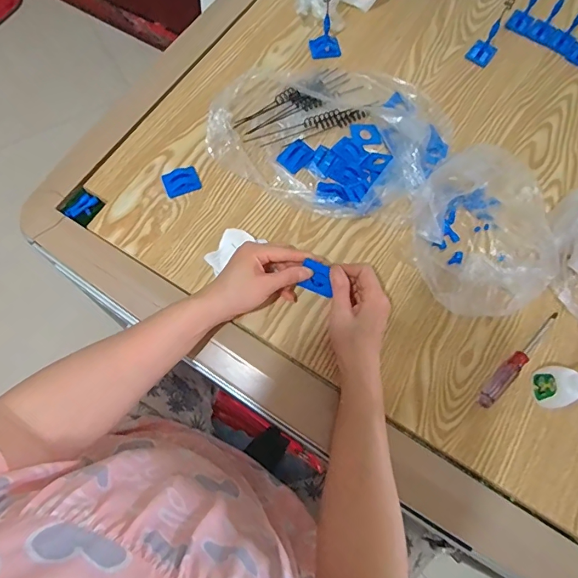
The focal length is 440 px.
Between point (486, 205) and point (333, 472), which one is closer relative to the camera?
point (333, 472)

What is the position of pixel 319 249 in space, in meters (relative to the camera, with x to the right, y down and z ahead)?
(0.038, -0.049, 0.540)

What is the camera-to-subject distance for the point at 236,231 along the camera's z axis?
52.3cm

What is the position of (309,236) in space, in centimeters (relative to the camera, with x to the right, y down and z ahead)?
(2.4, -6.7, 54.6)

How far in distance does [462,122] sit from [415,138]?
6.73 inches

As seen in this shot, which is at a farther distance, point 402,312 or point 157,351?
point 402,312

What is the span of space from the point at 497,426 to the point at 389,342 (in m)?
0.141

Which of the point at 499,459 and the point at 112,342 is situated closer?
the point at 112,342

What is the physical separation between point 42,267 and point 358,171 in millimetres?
1125

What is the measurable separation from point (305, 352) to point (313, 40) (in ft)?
1.544

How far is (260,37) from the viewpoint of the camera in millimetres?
650

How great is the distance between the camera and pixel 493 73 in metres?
0.663

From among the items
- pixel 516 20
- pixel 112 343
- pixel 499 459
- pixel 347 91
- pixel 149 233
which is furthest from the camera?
pixel 516 20

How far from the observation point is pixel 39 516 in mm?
288

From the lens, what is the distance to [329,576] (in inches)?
15.46

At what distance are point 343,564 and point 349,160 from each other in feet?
1.478

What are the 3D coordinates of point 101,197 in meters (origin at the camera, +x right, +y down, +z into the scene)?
(-0.237, -0.117, 0.539)

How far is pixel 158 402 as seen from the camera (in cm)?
61.1

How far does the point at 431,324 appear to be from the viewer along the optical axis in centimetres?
52.1

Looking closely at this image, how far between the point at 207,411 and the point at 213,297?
0.950 feet

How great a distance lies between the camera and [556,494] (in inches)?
18.63

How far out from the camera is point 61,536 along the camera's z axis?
28.3cm

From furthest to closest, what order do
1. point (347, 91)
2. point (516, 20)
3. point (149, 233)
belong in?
point (516, 20) > point (347, 91) > point (149, 233)
